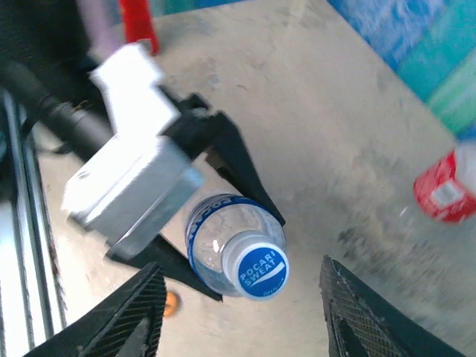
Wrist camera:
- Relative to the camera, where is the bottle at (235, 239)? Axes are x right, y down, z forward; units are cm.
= (-0.1, 3.4, 15.7)
